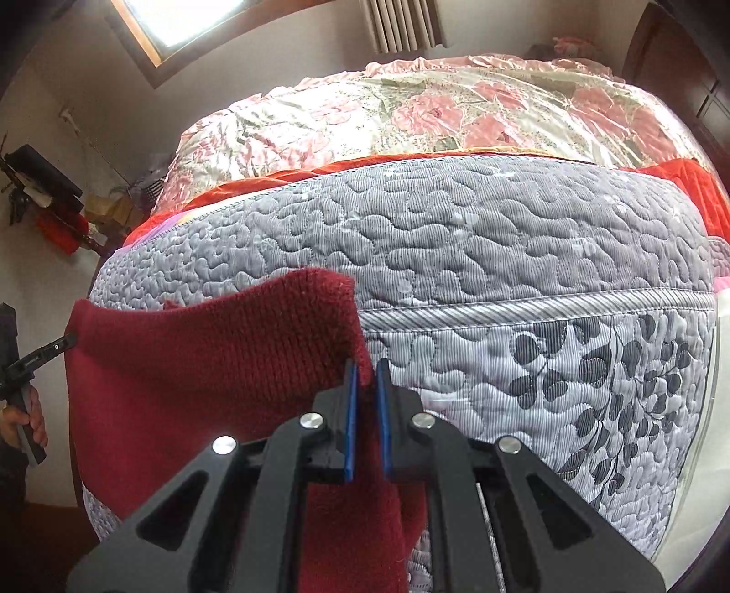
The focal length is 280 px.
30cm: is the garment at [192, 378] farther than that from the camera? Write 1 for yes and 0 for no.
0
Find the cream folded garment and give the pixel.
I don't see a cream folded garment.
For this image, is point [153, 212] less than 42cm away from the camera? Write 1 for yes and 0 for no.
0
